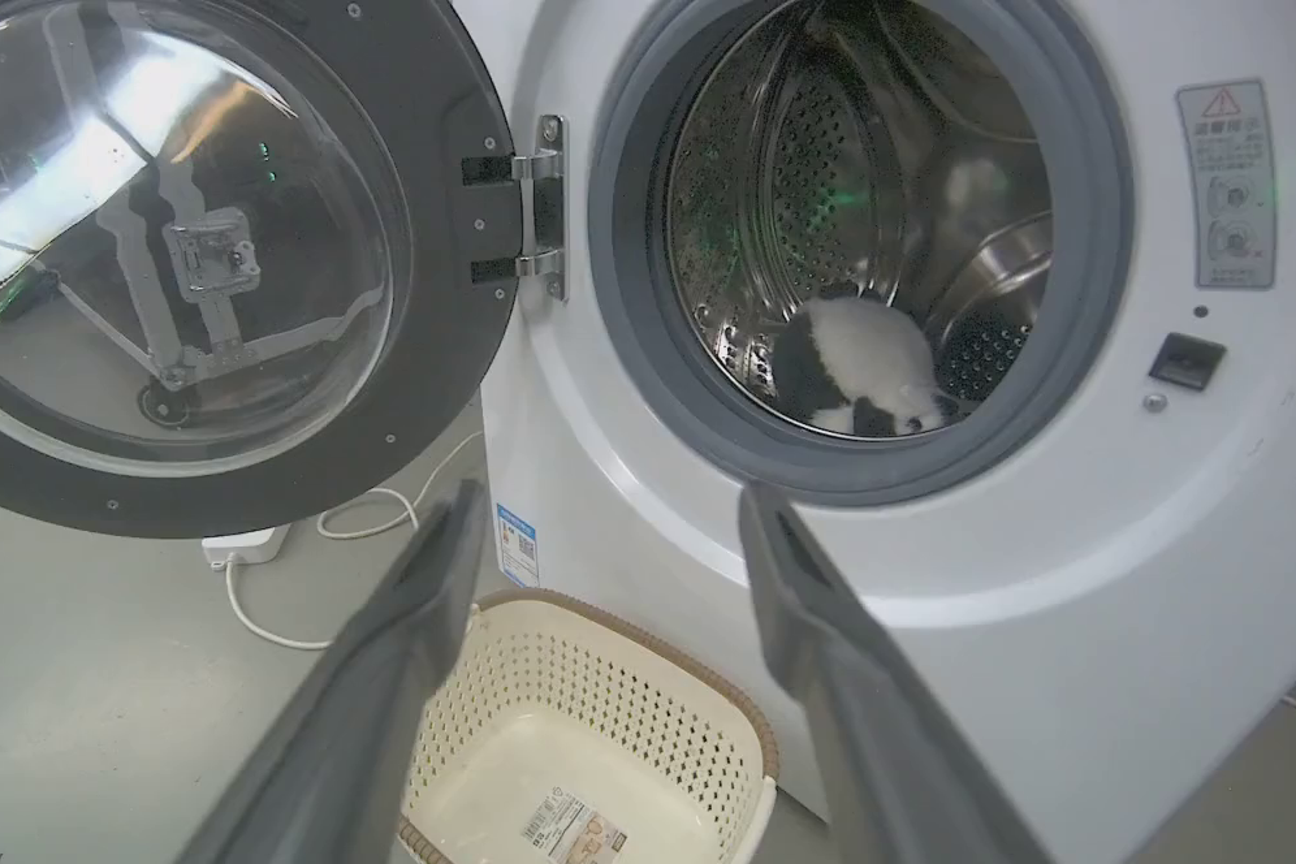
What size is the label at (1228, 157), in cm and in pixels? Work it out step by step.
Real size ≈ 8.1 cm
Endpoints: (1221, 85), (1243, 288)
Size in the image = sqrt((1243 - 1221)^2 + (288 - 85)^2) = 204 px
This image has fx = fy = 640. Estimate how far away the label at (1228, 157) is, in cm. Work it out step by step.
Distance = focal length * real size / size in the image = 640 * 8.1 / 204 = 25.4 cm
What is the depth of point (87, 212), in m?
0.350
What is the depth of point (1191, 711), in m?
0.308
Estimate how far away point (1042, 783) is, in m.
0.385
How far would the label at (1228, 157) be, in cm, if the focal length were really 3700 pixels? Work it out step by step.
Distance = focal length * real size / size in the image = 3700 * 8.1 / 204 = 146.9 cm
